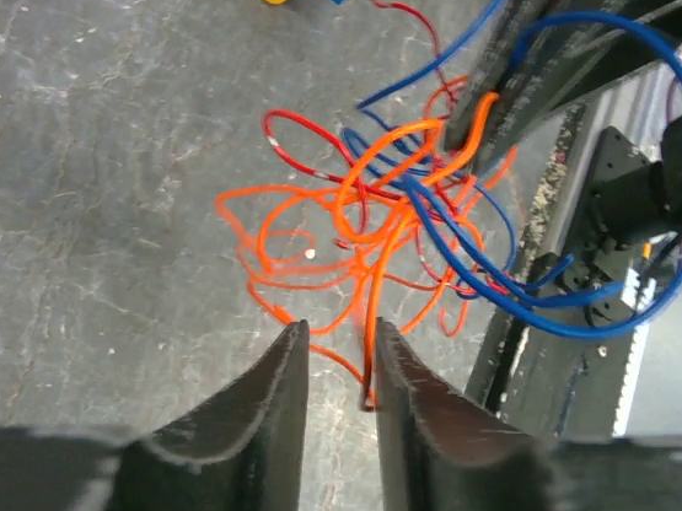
Which has the lower depth value, the surface at 86,376 or the surface at 409,276?

The surface at 86,376

If I'm looking through this camera, how far away is the surface at 629,64?

Approximately 15.7 cm

How far from the camera would you say the surface at 175,280 is?

Approximately 31.5 cm

The surface at 208,101 — depth?

Approximately 35.5 cm

Give the depth of the surface at 175,135 relative to the camera.

Approximately 33.9 cm

Please estimate how far the surface at 178,113 lies from the surface at 175,280.

Approximately 11.1 cm

Judging from the image, how far is the surface at 175,135 from the surface at 86,376?

Approximately 15.5 cm

